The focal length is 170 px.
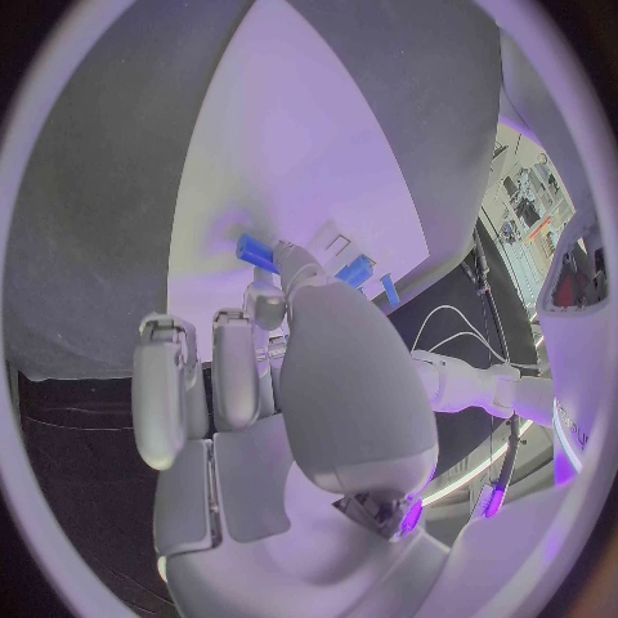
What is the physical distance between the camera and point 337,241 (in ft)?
0.461

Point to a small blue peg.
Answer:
[256, 251]

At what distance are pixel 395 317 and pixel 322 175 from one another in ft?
2.558

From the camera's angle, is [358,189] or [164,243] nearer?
[164,243]

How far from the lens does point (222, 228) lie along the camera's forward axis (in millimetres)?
105

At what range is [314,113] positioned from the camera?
0.067 meters

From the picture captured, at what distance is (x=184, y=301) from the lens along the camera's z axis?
0.146 metres

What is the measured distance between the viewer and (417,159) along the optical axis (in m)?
0.105

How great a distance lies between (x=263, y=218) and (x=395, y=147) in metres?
0.105

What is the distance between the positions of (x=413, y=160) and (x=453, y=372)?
0.406m

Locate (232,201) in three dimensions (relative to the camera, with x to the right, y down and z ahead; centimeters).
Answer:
(-4.2, -5.2, 9.3)

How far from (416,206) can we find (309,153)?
0.469ft

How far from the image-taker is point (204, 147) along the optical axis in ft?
0.202

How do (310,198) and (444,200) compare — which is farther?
(444,200)

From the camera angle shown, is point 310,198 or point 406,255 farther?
point 406,255

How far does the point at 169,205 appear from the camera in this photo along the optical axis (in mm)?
77

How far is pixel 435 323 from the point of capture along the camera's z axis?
2.061 ft

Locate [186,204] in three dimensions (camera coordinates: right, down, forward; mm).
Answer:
(-66, -48, 80)
